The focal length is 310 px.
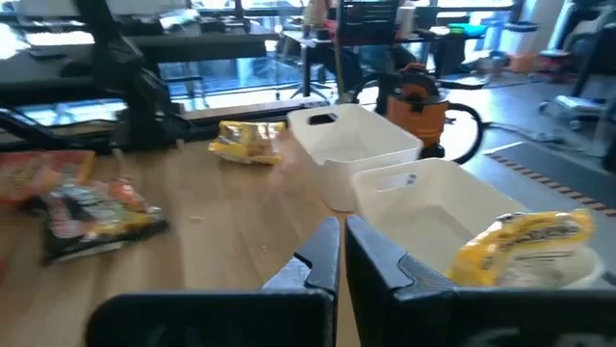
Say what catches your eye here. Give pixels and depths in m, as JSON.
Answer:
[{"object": "white bins", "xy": [358, 145], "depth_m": 0.575}]

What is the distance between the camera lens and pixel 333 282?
6.2 cm

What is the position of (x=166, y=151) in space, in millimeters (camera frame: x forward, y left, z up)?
(575, 273, 40)

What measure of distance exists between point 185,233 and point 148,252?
0.045m

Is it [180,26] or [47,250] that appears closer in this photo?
[47,250]

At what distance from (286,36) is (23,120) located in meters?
2.625

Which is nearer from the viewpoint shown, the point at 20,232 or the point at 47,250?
the point at 47,250

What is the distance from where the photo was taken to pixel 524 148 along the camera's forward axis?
2544 mm

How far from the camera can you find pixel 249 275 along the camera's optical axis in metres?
0.332

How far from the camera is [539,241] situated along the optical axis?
227 millimetres

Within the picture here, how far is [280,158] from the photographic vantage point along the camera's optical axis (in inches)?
20.78

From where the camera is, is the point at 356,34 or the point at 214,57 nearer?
the point at 214,57

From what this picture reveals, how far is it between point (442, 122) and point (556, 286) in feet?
7.510

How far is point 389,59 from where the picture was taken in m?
3.103

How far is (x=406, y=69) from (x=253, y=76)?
5.757 feet

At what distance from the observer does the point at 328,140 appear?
1.874ft

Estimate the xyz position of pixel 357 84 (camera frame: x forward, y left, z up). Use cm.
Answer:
(294.0, -41.3, 83.8)

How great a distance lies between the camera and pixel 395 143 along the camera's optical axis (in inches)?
18.63
